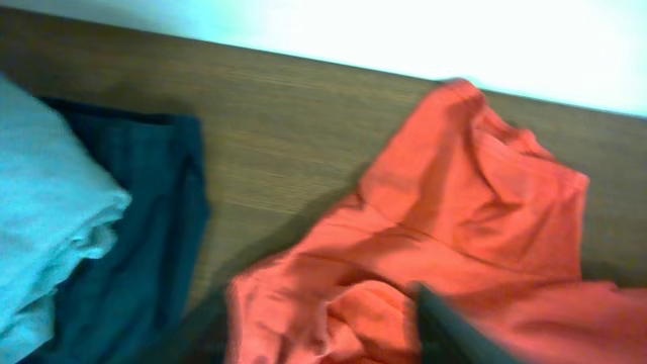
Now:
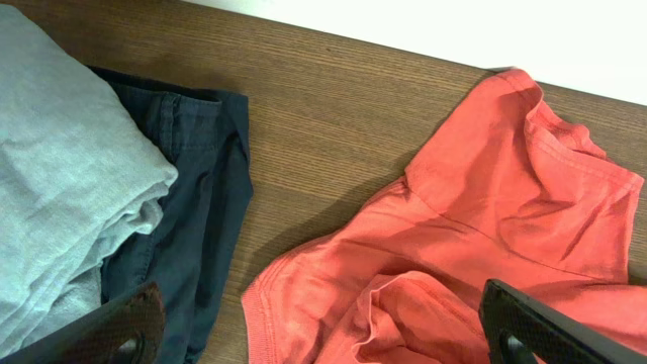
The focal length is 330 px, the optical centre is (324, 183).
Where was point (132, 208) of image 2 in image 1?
[81, 234]
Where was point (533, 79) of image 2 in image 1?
[478, 88]
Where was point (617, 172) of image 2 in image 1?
[564, 172]
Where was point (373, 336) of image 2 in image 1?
[331, 348]
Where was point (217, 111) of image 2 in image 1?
[170, 135]
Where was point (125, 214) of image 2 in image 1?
[74, 240]
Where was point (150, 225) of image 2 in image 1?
[99, 250]
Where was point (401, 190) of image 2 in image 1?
[356, 202]
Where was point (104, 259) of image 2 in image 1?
[57, 287]
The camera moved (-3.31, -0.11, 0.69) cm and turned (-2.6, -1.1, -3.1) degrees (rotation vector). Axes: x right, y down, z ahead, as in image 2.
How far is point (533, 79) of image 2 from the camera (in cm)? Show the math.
Same point in image 1: (478, 88)
Lens distortion: small
Corrected for the turn = (478, 88) rotated by (2.6, 1.1, 3.1) degrees = (493, 79)
Disparity in x = 493 - 533 = -40 px
Pixels from centre = 493 - 324 = 169 px
Depth = (focal length * move right - pixels from centre * move ahead) / disparity = (330 * (-3.31) - 169 * 0.69) / (-40) = (-1092.3 - 116.61) / (-40) = -1208.91 / (-40) = 30.2 cm
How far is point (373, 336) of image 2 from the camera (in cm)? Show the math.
Same point in image 1: (331, 348)
Lens distortion: small
Corrected for the turn = (331, 348) rotated by (2.6, 1.1, 3.1) degrees = (329, 330)
Disparity in x = 329 - 373 = -44 px
Pixels from centre = 329 - 324 = 5 px
Depth = (focal length * move right - pixels from centre * move ahead) / disparity = (330 * (-3.31) - 5 * 0.69) / (-44) = (-1092.3 - 3.45) / (-44) = -1095.75 / (-44) = 24.9 cm
